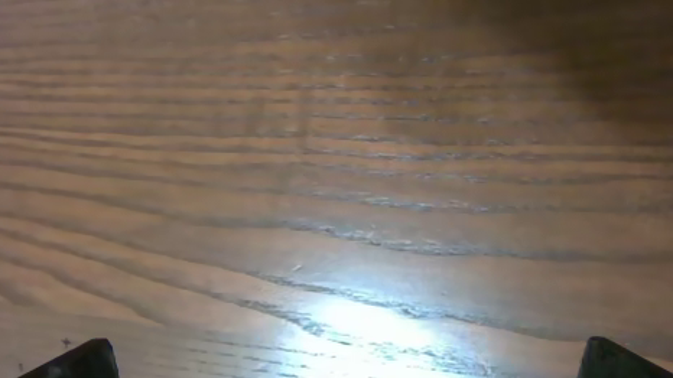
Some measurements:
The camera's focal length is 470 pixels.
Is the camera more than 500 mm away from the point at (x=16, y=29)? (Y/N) N
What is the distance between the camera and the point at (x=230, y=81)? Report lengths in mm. 197 mm
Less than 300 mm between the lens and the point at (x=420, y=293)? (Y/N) Y
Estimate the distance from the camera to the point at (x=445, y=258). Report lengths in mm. 178 mm
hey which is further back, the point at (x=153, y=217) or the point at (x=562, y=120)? the point at (x=153, y=217)
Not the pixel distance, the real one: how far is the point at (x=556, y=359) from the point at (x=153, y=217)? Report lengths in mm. 179 mm
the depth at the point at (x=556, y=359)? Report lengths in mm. 169 mm
